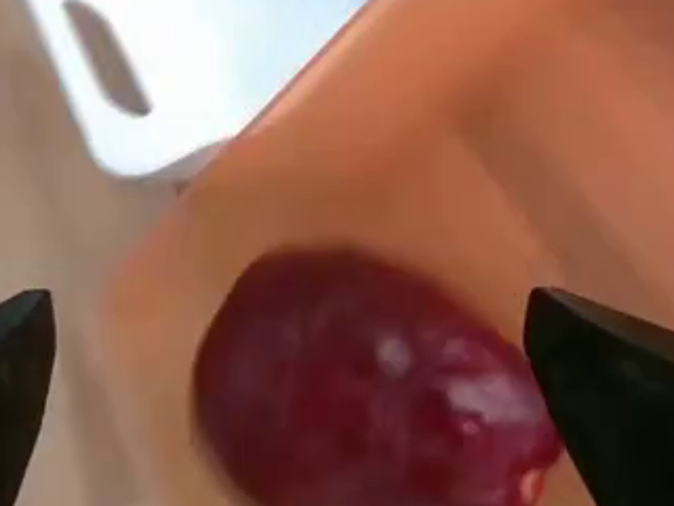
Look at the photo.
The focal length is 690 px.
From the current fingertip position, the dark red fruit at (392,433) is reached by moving 2.4 centimeters right, 5.1 centimeters down and 3.6 centimeters forward.
